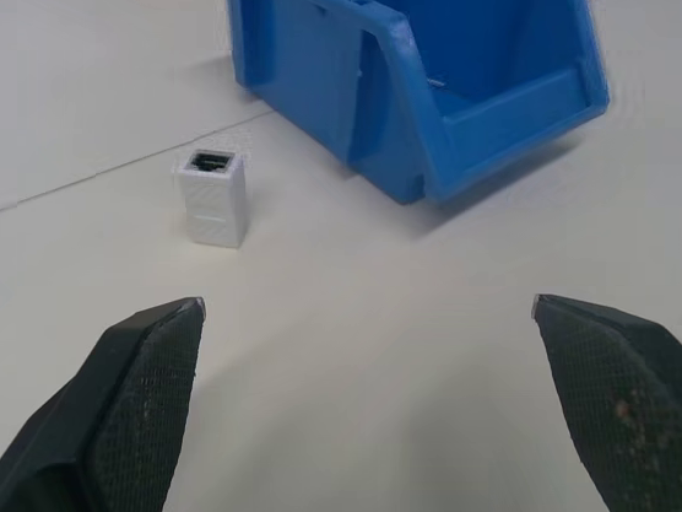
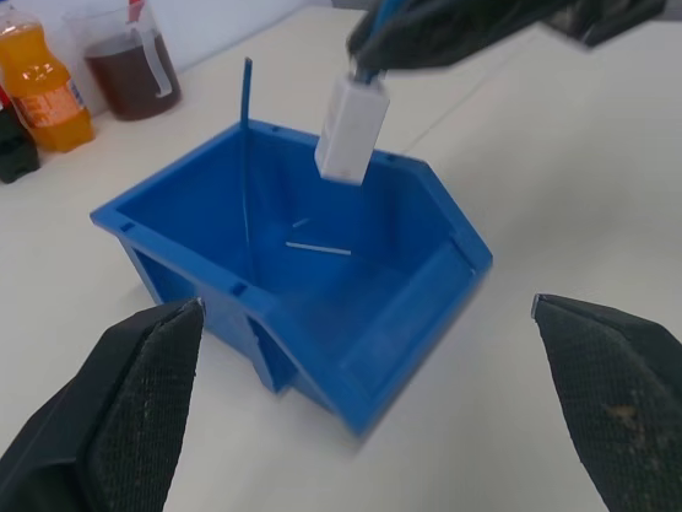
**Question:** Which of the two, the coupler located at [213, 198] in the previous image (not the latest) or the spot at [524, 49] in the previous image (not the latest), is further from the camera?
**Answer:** spot at [524, 49] in the previous image (not the latest)

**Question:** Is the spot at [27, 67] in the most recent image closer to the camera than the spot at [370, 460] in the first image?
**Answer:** No.

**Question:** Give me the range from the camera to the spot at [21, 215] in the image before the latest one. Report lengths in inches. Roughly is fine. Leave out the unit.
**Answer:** 8

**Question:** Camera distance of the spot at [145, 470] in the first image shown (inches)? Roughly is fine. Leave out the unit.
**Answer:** 3

